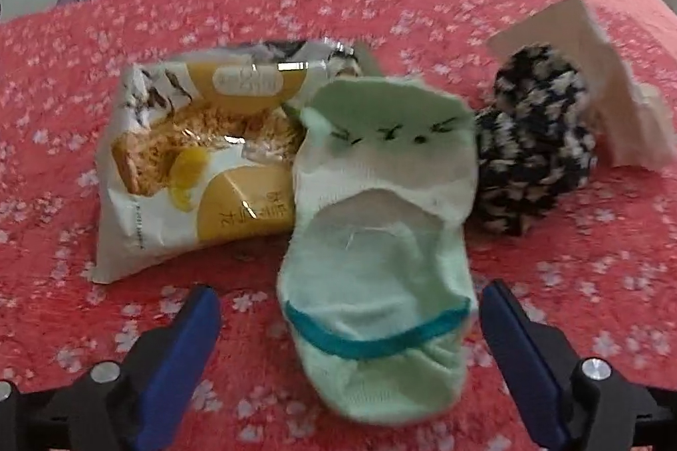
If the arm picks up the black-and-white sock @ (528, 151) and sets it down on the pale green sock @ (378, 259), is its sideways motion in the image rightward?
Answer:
no
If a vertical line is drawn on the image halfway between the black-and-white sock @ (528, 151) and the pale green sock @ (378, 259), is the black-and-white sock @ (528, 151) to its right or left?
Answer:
right
